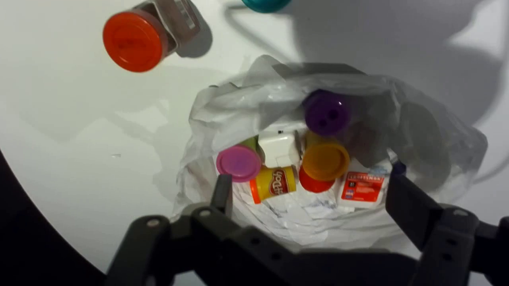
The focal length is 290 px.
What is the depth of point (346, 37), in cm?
29.8
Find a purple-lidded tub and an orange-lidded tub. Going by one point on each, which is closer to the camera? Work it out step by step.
Purple-lidded tub: at (326, 114), depth ≈ 28.4 cm
Orange-lidded tub: at (325, 160), depth ≈ 32.3 cm
Depths: 28.4 < 32.3
Closer: purple-lidded tub
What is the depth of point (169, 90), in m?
0.35
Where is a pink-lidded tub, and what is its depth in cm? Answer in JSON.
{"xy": [239, 163], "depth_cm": 33.0}
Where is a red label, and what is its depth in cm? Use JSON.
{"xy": [363, 188], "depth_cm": 35.9}
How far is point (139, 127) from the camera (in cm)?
37.8
